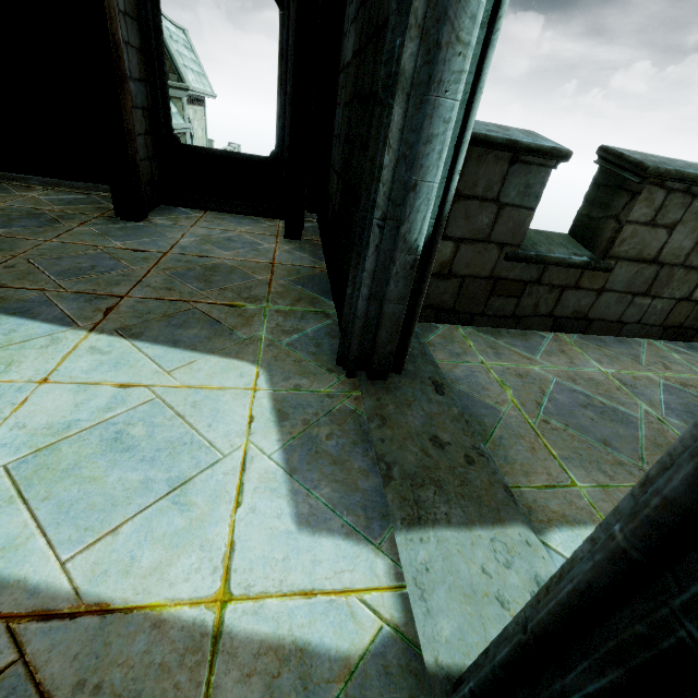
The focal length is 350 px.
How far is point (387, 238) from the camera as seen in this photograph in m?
2.02

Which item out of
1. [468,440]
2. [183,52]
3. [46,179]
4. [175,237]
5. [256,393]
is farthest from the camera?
[183,52]

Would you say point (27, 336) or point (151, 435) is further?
point (27, 336)

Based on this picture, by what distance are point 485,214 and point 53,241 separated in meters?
4.48

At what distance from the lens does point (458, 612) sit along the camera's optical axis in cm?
131

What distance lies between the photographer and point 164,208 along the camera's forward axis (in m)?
5.60

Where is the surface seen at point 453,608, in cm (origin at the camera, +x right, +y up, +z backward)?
(39, -98, -132)

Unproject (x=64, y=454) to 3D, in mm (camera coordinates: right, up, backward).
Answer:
(-1366, -506, -1678)

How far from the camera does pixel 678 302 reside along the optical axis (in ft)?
12.3

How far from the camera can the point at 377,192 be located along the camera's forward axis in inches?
76.7

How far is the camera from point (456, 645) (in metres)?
1.22

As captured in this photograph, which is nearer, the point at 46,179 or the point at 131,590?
the point at 131,590

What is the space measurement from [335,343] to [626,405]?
2.37 m

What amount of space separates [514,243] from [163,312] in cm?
312

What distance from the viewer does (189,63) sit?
18.2 m

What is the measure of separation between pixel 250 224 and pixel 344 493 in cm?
497

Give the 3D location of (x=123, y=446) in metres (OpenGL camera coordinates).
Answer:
(-1.14, -0.49, -1.76)

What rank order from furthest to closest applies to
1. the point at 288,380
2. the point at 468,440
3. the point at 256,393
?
1. the point at 288,380
2. the point at 256,393
3. the point at 468,440

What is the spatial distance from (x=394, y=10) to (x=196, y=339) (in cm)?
227

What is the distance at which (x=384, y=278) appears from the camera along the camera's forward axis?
215 centimetres

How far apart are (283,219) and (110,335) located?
4229mm

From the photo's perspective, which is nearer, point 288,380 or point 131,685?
point 131,685

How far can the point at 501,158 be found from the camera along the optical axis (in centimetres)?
274
